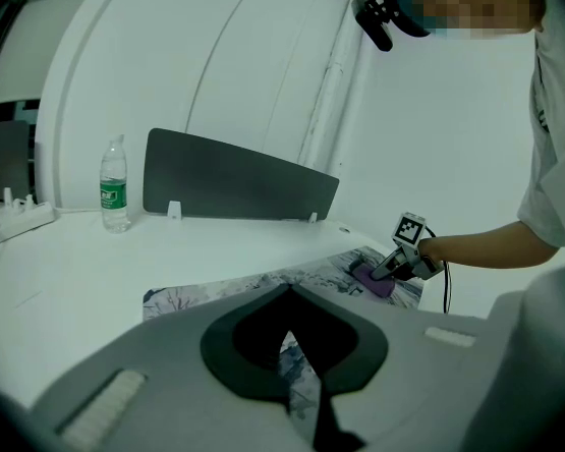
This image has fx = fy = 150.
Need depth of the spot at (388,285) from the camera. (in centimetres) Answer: 34 centimetres
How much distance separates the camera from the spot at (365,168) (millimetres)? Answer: 820 millimetres
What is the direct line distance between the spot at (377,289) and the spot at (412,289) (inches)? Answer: 8 inches
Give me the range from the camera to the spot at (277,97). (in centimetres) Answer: 51 centimetres
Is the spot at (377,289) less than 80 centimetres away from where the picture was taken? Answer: Yes
